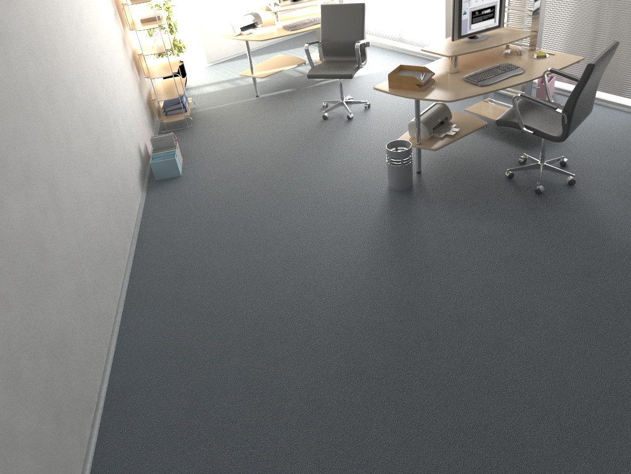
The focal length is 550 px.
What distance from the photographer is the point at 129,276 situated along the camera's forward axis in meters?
4.08

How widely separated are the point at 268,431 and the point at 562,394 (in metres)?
1.52

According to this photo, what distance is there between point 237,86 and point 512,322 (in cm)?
510

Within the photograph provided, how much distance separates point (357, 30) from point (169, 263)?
3.18m

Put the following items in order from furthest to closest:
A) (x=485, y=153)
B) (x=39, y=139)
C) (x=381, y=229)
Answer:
1. (x=485, y=153)
2. (x=381, y=229)
3. (x=39, y=139)

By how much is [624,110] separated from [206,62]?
18.0 ft

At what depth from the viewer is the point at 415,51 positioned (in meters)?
7.16

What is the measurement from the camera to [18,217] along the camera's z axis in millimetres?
2618

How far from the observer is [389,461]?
262cm

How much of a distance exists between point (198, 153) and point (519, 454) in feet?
13.8

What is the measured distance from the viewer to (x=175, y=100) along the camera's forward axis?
6282 millimetres

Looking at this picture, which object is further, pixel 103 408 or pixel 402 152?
pixel 402 152

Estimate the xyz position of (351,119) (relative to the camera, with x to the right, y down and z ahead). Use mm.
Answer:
(385, -1253, 5832)

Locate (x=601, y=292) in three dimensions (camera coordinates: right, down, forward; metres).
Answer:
(1.74, 0.34, 3.34)

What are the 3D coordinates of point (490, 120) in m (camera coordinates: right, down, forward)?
(1.73, -1.15, 5.39)

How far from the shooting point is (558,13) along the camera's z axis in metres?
5.40

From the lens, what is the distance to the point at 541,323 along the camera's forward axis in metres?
3.20

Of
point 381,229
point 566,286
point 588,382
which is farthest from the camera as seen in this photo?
point 381,229

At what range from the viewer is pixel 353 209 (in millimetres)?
4425

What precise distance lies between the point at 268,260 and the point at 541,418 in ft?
6.89

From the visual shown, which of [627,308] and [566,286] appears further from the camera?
[566,286]

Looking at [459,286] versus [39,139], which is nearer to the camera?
[39,139]

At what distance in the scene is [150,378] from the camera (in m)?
3.24
